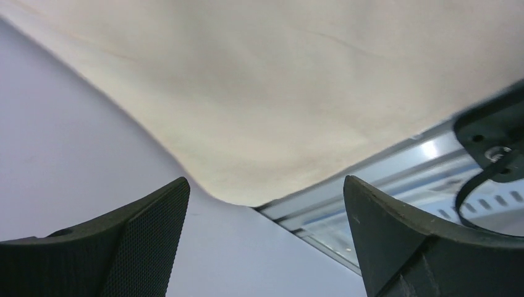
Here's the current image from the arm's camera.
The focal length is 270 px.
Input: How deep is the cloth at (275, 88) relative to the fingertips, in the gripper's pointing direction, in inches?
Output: 3.0
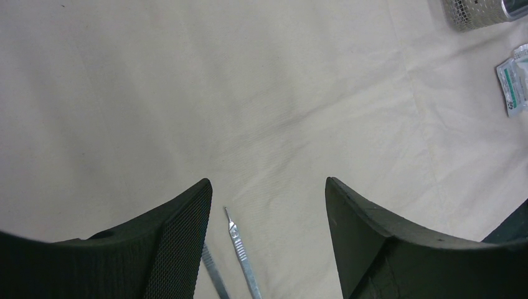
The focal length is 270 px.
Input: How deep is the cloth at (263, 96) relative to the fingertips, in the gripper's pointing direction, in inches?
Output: 5.7
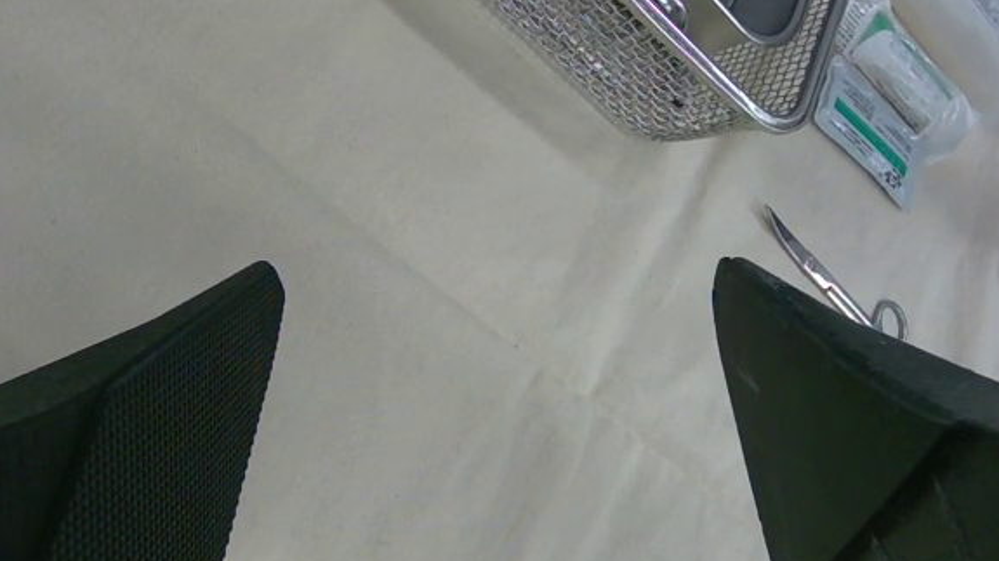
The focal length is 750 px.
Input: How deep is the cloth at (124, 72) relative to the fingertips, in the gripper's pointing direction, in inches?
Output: 3.6
